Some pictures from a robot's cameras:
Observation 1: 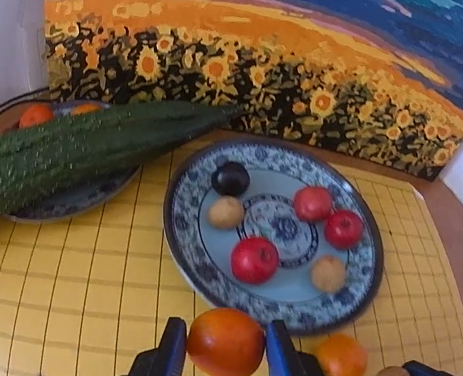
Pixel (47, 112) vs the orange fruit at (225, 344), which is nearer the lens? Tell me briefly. The orange fruit at (225, 344), it seems.
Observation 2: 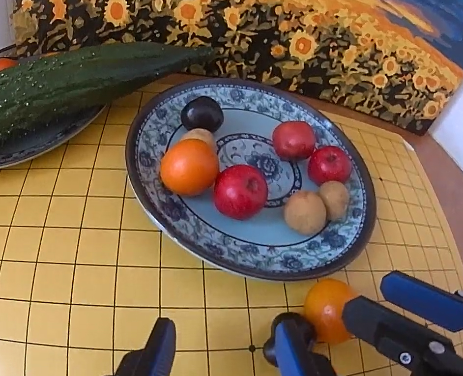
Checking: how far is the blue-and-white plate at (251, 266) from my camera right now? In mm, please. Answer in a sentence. The camera is 150 millimeters from the blue-and-white plate at (251, 266).
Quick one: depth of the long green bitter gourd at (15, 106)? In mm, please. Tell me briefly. Depth: 141 millimeters.
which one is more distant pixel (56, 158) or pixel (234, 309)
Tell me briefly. Looks like pixel (56, 158).
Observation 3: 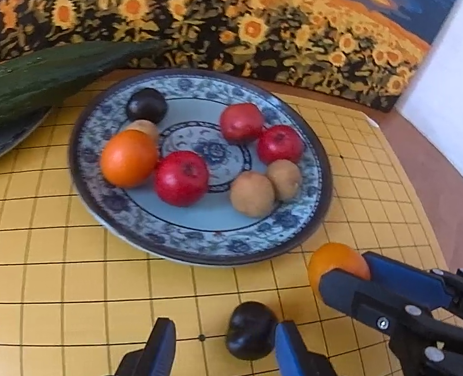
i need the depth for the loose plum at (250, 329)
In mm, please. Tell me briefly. Roughly 122 millimeters.
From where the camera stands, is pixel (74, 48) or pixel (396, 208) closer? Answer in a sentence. Pixel (74, 48) is in front.
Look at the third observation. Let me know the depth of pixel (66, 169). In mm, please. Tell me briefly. Close to 175 millimeters.
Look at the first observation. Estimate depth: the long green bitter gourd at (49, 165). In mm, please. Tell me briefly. 166 millimeters.
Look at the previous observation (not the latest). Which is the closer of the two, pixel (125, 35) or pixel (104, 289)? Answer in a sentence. That would be pixel (104, 289).
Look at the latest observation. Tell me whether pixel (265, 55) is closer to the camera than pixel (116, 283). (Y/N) N
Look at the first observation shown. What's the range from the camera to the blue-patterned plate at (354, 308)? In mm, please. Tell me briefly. Estimated at 183 millimeters.
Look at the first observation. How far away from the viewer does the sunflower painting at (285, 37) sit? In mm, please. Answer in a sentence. It's about 245 millimeters away.
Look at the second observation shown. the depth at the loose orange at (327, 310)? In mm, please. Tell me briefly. Close to 134 millimeters.
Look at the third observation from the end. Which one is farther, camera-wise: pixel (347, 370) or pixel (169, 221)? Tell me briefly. Pixel (169, 221).
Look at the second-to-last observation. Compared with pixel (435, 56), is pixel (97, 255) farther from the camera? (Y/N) N
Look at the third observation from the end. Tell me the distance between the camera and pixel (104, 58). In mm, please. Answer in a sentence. It's 245 millimeters away.
